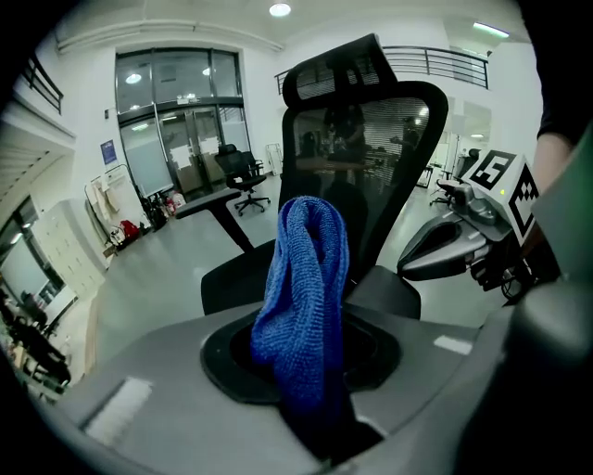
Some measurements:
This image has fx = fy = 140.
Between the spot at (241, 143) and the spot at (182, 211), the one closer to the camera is the spot at (182, 211).
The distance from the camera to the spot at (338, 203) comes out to 1.2 feet.
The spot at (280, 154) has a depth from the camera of 14.8 feet.
